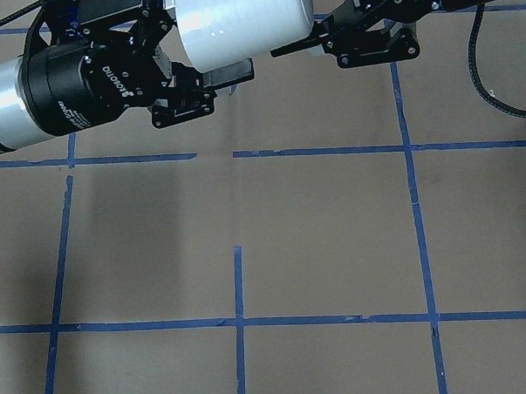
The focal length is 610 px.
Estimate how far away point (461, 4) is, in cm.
38.9
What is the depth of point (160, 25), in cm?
45.5
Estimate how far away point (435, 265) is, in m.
0.803
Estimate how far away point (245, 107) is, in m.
0.914
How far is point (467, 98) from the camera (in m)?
0.902
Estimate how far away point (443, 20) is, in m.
0.954
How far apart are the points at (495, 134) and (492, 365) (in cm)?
32.1
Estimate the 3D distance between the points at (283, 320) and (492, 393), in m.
0.263
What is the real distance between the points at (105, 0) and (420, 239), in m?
0.554
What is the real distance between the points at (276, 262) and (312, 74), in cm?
30.3
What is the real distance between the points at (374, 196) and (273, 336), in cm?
23.8
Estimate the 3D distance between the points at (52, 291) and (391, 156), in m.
0.504
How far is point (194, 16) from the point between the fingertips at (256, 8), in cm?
5.0
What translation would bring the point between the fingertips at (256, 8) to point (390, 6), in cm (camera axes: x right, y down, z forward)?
8.8, 0.7, -3.1
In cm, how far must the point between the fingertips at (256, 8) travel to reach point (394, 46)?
10.4
